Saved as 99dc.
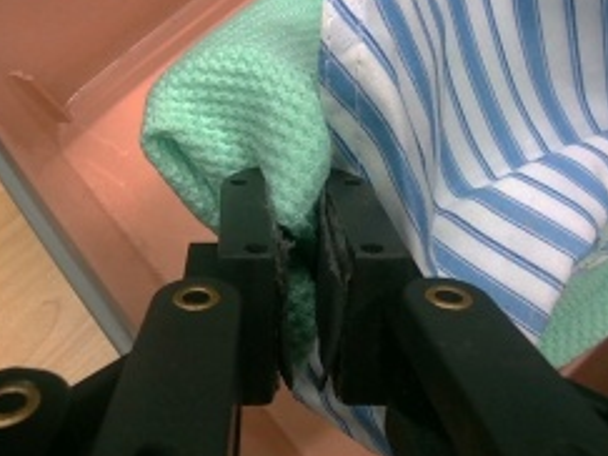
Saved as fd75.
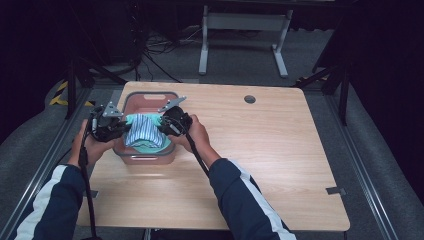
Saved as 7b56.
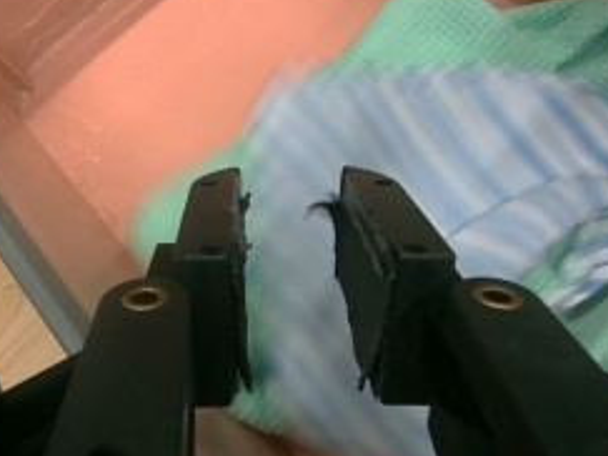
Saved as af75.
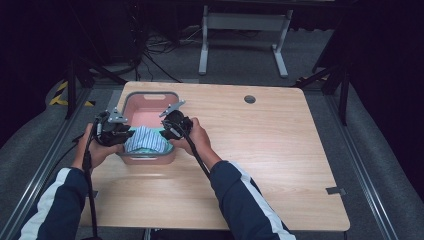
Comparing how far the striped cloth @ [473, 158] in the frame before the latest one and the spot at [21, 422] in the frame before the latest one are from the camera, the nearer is the spot at [21, 422] in the frame before the latest one.
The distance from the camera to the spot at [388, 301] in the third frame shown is 7.9 cm.
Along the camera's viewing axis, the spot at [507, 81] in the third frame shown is 17.9 cm out.
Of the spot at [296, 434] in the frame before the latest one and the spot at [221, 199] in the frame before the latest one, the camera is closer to the spot at [221, 199] in the frame before the latest one.
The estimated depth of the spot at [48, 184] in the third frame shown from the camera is 17.8 cm.
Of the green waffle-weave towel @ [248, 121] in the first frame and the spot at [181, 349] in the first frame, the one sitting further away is the green waffle-weave towel @ [248, 121] in the first frame.
